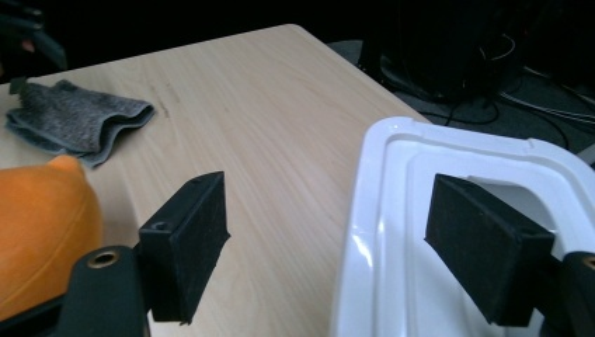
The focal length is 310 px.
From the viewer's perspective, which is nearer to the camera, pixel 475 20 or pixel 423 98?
pixel 475 20

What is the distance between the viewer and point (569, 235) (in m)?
0.189

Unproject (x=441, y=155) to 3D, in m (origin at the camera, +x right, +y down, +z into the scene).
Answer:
(0.108, -0.010, 0.229)

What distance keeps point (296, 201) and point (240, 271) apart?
10.1 centimetres

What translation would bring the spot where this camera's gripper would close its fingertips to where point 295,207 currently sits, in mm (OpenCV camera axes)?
(-11, 37, 235)

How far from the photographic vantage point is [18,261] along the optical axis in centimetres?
19.9

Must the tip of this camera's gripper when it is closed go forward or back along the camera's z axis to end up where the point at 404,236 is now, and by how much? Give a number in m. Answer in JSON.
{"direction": "forward", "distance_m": 0.065}

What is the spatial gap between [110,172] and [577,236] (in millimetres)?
443

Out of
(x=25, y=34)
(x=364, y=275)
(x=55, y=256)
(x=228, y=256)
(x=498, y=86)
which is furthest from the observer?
(x=498, y=86)

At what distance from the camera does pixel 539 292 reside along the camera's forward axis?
0.066 meters

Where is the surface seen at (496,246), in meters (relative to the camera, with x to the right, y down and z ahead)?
(0.047, 0.018, 0.071)

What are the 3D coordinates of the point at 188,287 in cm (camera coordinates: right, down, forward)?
(-2.6, 2.8, 7.1)

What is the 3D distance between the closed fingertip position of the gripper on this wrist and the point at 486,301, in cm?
5.9

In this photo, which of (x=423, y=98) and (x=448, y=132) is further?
(x=423, y=98)

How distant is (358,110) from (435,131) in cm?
24.2

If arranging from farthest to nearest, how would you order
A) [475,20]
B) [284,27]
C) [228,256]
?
[475,20], [284,27], [228,256]

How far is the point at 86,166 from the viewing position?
0.373 meters

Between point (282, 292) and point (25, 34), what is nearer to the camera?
point (282, 292)

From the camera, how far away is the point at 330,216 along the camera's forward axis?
0.341 m

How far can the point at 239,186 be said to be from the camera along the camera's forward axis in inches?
14.36

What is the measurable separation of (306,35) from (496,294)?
25.71 inches

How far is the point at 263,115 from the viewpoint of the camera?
0.456 metres

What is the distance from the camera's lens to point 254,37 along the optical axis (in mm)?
629

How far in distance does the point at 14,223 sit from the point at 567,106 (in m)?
2.374

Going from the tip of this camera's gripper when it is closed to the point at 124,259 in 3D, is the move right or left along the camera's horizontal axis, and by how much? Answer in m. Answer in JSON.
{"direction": "left", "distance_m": 0.044}

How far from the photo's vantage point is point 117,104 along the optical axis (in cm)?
42.2

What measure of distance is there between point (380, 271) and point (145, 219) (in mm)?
266
